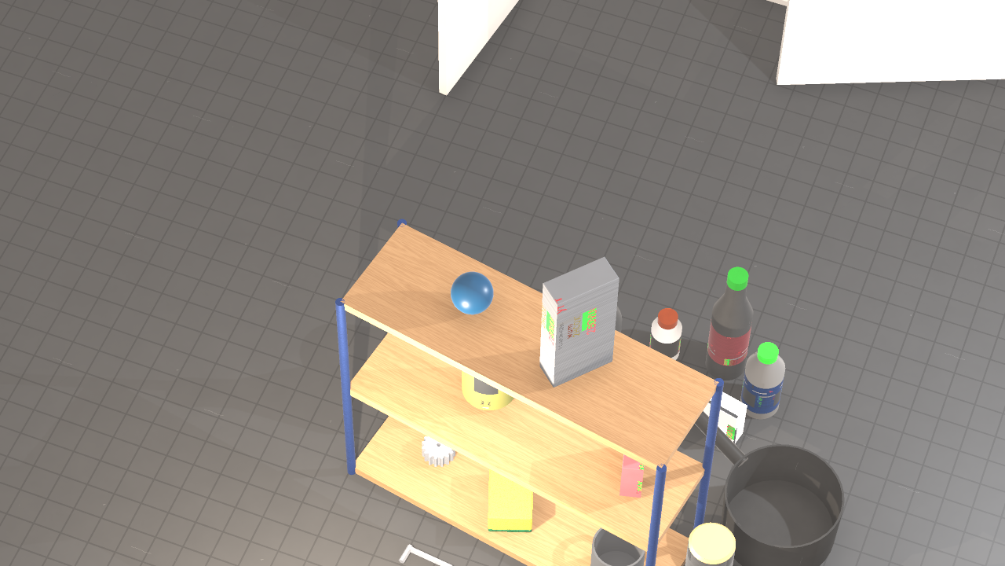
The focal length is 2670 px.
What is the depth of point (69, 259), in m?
4.120
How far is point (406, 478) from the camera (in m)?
3.885
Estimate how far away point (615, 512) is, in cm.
361.2
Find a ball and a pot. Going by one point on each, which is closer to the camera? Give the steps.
Ball: pixel (472, 292), depth ~ 349.8 cm
Pot: pixel (779, 503), depth ~ 387.9 cm
Depths: 349.8 < 387.9
Answer: ball
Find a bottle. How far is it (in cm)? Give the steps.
Position in the image: (763, 382)
Edges: (743, 377), (782, 383)
Apparent size = sqrt((782 - 743)**2 + (383 - 377)**2) = 39 px
Real size ~ 5.7 cm
Distance from the camera = focal length * real size / apparent size = 2670 * 5.7 / 39 = 390.2 cm
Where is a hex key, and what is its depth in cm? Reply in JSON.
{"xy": [422, 555], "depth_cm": 382.0}
